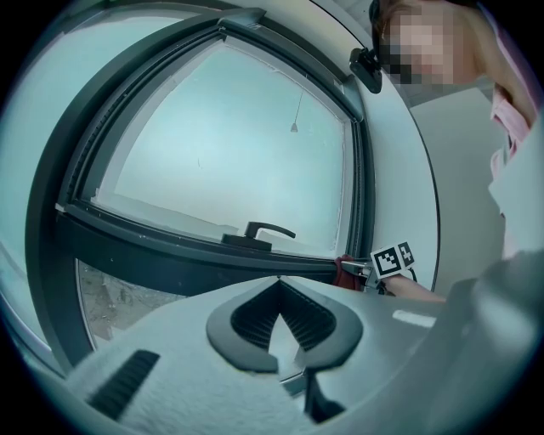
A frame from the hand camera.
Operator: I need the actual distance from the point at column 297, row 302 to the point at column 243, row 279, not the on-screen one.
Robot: 18.8 cm
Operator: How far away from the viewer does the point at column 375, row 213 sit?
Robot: 47.1 cm
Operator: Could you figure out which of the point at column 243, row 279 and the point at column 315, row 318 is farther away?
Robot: the point at column 243, row 279
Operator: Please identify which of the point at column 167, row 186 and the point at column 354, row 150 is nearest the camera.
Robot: the point at column 167, row 186
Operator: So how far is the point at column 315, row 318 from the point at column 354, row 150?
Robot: 69.7 cm
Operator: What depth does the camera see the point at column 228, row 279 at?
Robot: 22.3 cm
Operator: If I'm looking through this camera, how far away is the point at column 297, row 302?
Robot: 8.1 cm
